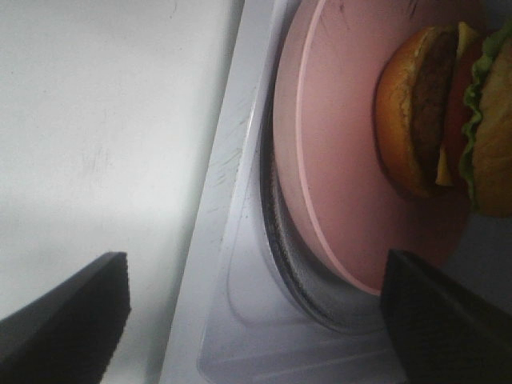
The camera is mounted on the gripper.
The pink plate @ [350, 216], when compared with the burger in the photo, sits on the left.
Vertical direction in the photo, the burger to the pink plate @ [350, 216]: down.
